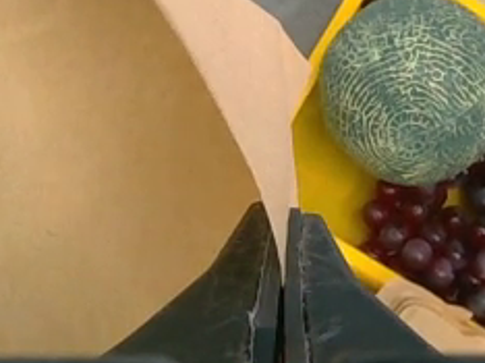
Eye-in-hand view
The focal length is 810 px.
To pick up the green melon @ (415, 71), how wide is it across?
A: 0.113 m
B: 0.246 m
-> A: 0.113 m
What is the depth value of the green melon @ (415, 71)?
A: 0.719 m
B: 0.466 m
C: 0.302 m
-> B: 0.466 m
